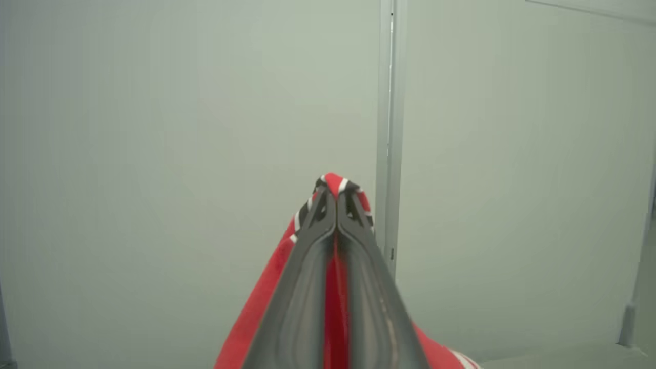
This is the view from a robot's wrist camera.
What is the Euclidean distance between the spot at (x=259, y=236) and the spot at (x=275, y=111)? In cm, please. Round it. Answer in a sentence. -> Measured in 3D, the distance from the spot at (x=259, y=236) to the spot at (x=275, y=111) is 33 cm.
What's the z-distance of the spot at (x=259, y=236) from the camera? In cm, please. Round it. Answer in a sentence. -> The distance between the lens and the spot at (x=259, y=236) is 66 cm.
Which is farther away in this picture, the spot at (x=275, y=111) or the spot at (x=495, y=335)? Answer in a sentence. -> Given the spot at (x=275, y=111) and the spot at (x=495, y=335), the farther one from the lens is the spot at (x=495, y=335).
